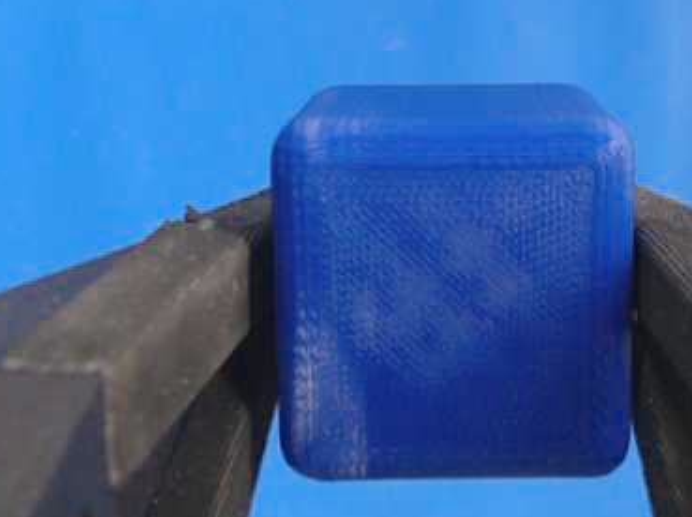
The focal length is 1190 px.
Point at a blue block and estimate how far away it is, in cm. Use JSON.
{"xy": [452, 283], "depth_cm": 12.8}
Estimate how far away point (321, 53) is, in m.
0.360
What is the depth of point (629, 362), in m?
0.131
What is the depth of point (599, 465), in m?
0.131
